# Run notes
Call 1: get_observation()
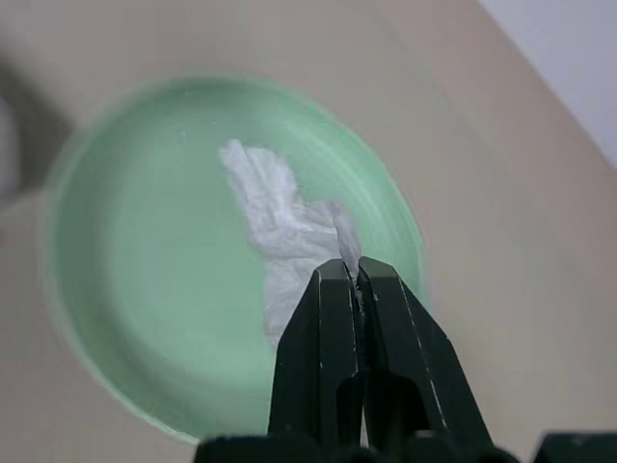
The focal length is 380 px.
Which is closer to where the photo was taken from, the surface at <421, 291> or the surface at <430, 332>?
surface at <430, 332>
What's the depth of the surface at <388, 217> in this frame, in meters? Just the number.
0.257
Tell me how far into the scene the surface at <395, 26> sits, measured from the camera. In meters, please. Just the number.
0.386
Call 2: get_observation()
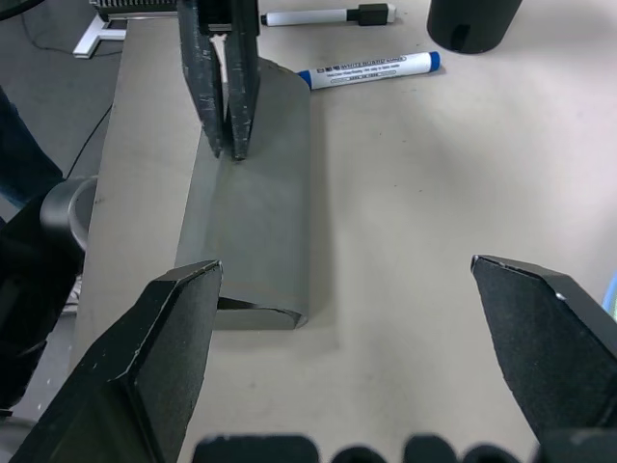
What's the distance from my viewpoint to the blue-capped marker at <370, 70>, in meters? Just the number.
0.275
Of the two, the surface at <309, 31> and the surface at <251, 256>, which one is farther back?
surface at <309, 31>
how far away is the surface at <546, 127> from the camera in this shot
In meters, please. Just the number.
0.255
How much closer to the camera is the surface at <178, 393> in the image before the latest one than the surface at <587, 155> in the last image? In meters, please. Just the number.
0.081
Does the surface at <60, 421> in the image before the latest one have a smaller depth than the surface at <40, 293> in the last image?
yes
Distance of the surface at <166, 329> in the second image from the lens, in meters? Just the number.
0.069
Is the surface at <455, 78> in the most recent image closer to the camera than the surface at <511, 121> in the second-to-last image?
yes
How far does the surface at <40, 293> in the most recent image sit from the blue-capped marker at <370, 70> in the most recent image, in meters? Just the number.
0.322
